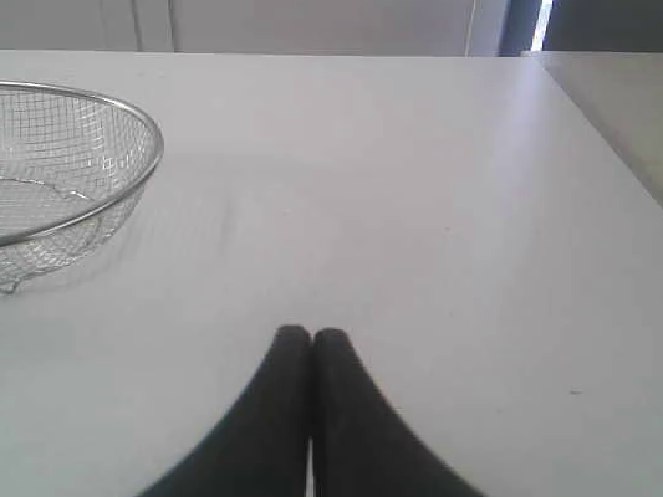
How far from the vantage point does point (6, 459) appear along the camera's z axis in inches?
11.17

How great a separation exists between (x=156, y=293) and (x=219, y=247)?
56 mm

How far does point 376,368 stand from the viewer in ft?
1.10

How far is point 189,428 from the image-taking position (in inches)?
11.84

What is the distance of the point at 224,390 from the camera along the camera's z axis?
1.047 feet

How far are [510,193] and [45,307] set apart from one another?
13.28 inches

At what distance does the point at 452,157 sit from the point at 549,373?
23.2cm

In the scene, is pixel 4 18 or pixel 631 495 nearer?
pixel 631 495

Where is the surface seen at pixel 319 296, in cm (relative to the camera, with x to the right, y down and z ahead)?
(-0.8, 2.9, 37.8)

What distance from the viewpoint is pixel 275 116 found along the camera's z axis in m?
0.57

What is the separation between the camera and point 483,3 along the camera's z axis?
0.92 metres

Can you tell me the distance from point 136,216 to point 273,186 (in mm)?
105

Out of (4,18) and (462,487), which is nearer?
(462,487)

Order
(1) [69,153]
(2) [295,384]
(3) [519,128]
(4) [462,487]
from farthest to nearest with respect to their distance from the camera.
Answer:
(3) [519,128] → (1) [69,153] → (2) [295,384] → (4) [462,487]

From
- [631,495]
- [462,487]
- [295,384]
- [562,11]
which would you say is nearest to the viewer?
[462,487]

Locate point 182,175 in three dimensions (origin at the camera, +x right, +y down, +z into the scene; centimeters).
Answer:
(-11.9, -5.8, 48.3)

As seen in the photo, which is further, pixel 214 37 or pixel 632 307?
pixel 214 37

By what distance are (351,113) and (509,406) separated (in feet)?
1.12

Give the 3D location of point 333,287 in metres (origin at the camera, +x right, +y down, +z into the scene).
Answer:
(0.001, 0.024, 0.385)

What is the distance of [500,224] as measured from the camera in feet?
1.46

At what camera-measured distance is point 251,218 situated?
1.445 feet

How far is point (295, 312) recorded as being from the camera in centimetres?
36.6

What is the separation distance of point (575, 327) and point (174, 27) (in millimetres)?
802
